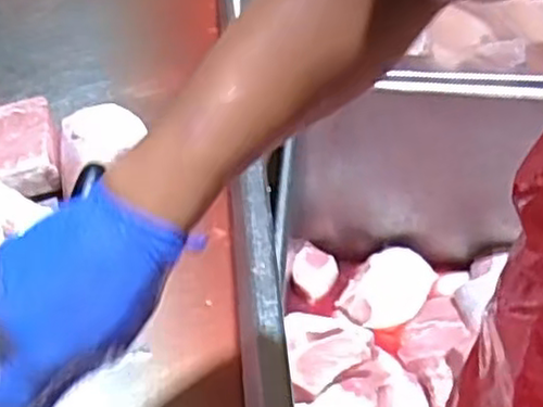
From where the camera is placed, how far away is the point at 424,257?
1.479m

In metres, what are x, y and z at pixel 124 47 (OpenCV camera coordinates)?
(-0.216, -0.229, 1.100)

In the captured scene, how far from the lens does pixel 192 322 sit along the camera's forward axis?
739mm

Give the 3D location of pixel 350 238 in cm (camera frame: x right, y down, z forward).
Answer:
(15.1, 6.9, 149.0)

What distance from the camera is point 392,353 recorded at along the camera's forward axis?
1.332 metres

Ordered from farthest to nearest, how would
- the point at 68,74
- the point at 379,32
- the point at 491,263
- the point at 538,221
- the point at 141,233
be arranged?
the point at 491,263, the point at 68,74, the point at 379,32, the point at 141,233, the point at 538,221

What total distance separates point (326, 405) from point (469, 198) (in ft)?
1.591

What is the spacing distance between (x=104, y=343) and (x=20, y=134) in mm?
551

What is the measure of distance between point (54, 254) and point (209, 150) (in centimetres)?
9.9

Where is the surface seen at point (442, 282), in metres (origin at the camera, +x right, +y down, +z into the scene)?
(0.316, 0.149, 1.443)

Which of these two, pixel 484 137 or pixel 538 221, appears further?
pixel 484 137

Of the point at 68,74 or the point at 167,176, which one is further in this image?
the point at 68,74

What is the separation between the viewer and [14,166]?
84.1cm

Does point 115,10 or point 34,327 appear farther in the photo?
point 115,10

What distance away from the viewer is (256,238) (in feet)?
2.613

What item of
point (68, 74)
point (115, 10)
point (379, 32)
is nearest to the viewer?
point (379, 32)

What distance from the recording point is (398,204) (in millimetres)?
1432

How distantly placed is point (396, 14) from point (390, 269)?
1.043 m

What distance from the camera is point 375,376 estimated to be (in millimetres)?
1262

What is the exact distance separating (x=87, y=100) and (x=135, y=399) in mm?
498

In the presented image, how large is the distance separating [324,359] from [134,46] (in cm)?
58.1

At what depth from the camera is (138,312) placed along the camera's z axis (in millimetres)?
391

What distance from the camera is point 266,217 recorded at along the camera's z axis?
33.64 inches
